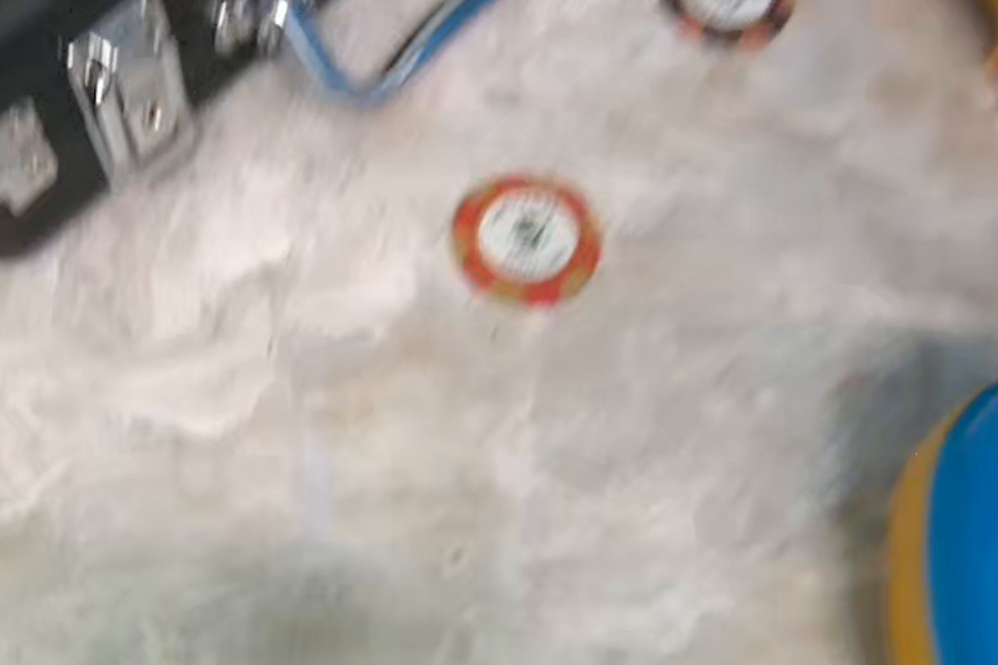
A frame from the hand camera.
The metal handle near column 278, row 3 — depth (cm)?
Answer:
about 24.1cm
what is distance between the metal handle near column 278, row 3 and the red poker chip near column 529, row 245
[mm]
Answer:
about 90mm
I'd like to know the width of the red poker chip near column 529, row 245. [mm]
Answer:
about 40mm
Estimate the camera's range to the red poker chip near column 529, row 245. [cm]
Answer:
about 24.6cm
